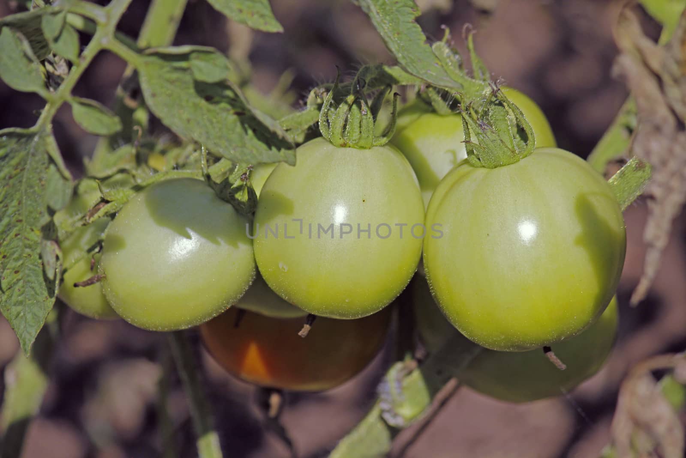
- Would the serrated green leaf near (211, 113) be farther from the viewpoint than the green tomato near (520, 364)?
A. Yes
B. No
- B. No
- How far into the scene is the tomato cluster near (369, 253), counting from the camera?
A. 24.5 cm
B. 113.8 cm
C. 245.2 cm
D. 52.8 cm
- A. 24.5 cm
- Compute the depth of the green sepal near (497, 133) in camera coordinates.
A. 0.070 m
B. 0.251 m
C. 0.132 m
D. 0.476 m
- B. 0.251 m
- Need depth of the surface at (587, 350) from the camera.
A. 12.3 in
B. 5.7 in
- A. 12.3 in
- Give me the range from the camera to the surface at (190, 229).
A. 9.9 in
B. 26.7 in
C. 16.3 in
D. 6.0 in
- A. 9.9 in
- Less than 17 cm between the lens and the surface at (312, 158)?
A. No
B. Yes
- A. No
